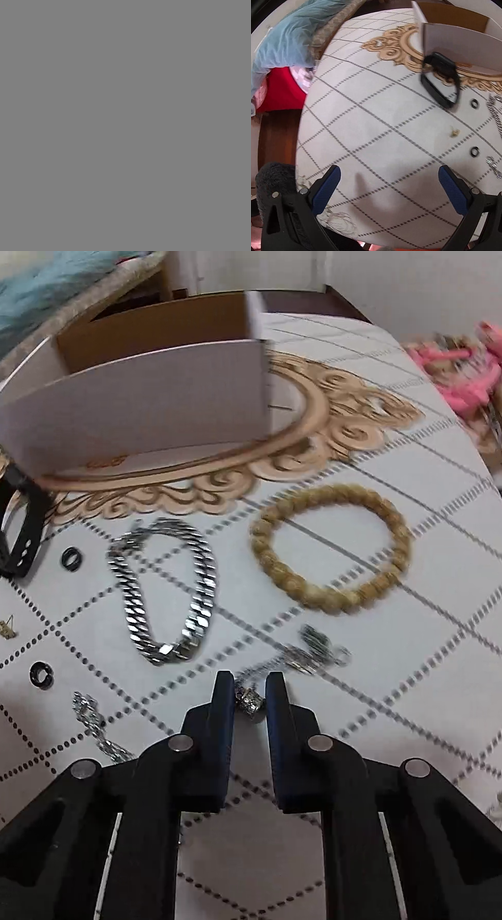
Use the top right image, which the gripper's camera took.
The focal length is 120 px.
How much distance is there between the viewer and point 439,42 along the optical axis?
0.374 ft

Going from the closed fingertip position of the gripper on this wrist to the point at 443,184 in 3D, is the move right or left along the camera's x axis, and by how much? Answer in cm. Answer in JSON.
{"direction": "right", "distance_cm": 4.9}

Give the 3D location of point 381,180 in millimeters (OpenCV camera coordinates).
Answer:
(5, 67, 132)

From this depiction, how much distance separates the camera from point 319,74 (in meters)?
0.219

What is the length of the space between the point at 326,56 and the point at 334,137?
0.203 meters

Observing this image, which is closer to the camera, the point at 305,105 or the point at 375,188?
the point at 375,188

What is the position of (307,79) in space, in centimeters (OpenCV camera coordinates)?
(-24.6, -16.3, 34.2)

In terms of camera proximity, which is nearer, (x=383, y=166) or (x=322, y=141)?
(x=383, y=166)

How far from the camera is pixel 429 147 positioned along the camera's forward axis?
0.125m

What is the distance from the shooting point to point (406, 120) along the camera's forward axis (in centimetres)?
14.2

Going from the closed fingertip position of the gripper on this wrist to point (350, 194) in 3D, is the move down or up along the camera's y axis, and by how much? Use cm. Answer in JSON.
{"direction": "down", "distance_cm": 5.2}

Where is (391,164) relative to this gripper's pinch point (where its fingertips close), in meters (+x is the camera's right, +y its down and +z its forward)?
(0.003, 0.004, 0.006)

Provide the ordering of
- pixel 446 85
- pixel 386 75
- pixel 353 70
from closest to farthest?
pixel 446 85 < pixel 386 75 < pixel 353 70

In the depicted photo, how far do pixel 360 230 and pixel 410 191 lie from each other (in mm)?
99

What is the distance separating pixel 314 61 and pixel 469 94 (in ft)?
1.404

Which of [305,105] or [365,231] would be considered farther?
[305,105]

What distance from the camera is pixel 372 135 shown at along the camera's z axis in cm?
14.9

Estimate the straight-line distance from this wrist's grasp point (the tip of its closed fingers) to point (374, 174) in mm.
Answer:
26

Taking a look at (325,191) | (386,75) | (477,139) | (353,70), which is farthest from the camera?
(353,70)

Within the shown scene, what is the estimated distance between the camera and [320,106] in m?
0.190

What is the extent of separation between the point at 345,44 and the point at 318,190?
288mm

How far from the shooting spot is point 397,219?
0.112 metres

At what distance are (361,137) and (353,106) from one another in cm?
4.8

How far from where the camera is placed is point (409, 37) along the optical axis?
18.0 cm

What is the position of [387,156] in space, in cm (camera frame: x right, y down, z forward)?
(1.3, 3.8, 13.7)

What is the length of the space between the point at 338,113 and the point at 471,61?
0.232 m

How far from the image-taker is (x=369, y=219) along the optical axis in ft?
0.399
